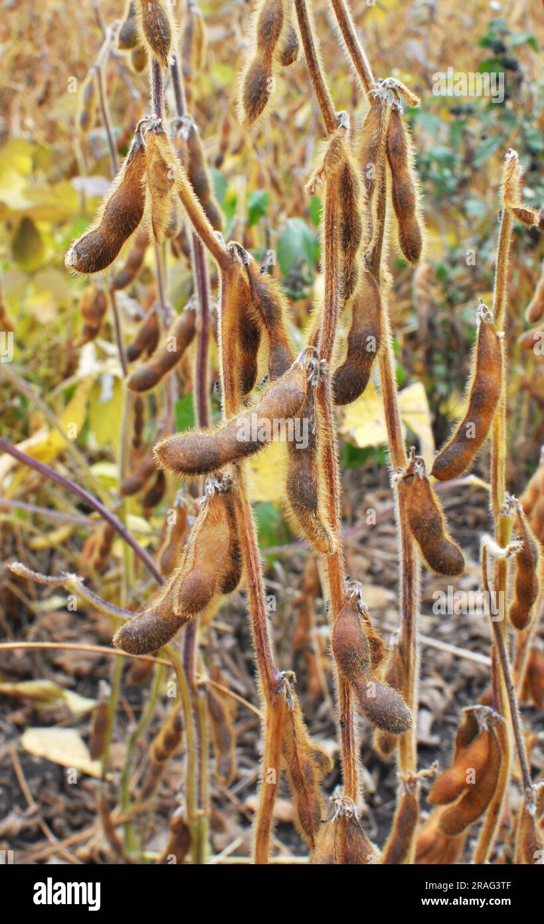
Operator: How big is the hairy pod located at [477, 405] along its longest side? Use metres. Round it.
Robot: It's 0.04 metres long.
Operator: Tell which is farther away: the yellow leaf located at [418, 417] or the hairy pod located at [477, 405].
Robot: That would be the yellow leaf.
